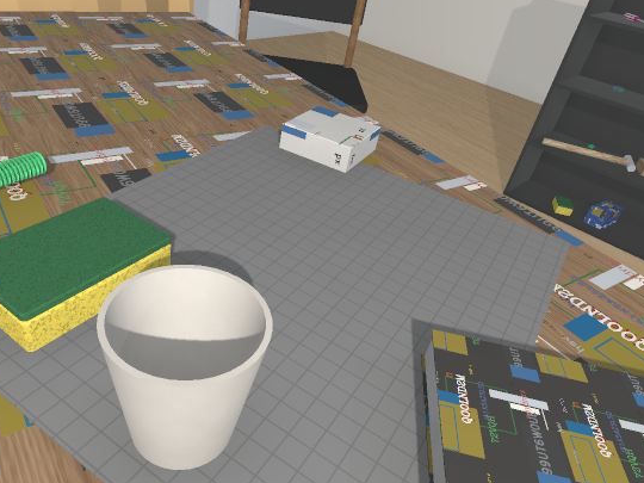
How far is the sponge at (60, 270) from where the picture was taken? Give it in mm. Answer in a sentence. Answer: The sponge at (60, 270) appears at a camera distance of 295 millimetres.
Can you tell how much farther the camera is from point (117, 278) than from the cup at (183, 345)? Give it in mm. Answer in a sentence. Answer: The difference in camera distance, point (117, 278) minus the cup at (183, 345), is 44 millimetres.
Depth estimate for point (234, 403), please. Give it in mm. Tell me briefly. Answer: Point (234, 403) lies at roughly 220 millimetres from the camera.
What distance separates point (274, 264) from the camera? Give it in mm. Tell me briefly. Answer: The scene depth at point (274, 264) is 392 millimetres.
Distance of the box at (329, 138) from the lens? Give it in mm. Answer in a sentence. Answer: The distance from the camera to the box at (329, 138) comes out to 537 millimetres.
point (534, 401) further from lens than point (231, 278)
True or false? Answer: True
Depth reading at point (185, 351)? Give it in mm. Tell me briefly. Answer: The distance between the lens and point (185, 351) is 271 millimetres.
